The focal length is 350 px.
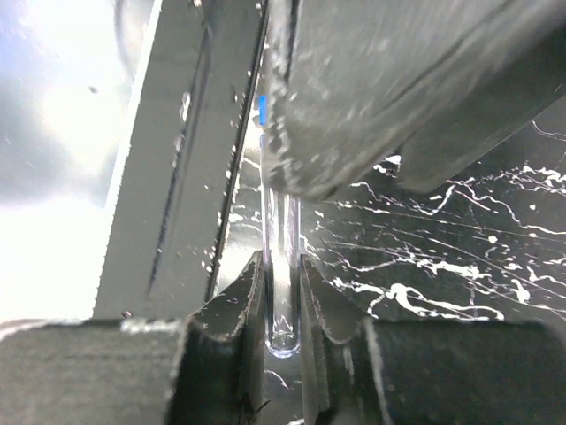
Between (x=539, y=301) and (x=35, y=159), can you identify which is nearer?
(x=539, y=301)

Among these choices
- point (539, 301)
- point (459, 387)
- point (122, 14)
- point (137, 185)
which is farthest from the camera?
point (122, 14)

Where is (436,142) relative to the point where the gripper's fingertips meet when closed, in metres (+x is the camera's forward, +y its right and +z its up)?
(-0.030, 0.054, 0.045)

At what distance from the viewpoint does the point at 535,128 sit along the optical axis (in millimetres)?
334

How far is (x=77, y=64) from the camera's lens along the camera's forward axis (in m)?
0.400

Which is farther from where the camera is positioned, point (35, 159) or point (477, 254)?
point (35, 159)

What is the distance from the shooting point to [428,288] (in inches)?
12.92

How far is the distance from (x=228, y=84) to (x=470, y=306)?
332 mm

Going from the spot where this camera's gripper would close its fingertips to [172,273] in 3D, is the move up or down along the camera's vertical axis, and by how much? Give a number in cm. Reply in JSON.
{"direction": "down", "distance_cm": 3.9}

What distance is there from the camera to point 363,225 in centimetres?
34.3

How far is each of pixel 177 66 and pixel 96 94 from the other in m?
0.099

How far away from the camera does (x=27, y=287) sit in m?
0.374

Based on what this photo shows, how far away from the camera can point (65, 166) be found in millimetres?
386

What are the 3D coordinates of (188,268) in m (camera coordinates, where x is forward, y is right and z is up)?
(0.356, -0.101, -0.054)

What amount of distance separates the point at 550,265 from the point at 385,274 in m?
0.151

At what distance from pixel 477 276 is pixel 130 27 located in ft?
1.509

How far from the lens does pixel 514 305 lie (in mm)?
317

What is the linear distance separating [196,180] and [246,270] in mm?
266

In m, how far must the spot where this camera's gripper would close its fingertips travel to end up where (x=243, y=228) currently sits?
0.212

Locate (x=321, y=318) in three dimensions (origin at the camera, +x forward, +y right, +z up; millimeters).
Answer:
(81, 8, -24)

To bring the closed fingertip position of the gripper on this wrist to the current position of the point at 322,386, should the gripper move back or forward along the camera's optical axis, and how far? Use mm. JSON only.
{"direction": "back", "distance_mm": 91}

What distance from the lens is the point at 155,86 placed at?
384 millimetres

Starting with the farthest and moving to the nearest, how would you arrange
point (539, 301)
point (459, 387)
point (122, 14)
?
point (122, 14), point (539, 301), point (459, 387)

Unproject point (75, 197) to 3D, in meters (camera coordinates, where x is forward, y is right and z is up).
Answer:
(0.380, -0.233, 0.021)

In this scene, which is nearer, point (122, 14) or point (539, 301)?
point (539, 301)

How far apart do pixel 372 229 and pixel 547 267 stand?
163mm

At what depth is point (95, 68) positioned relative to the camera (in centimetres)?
39.6
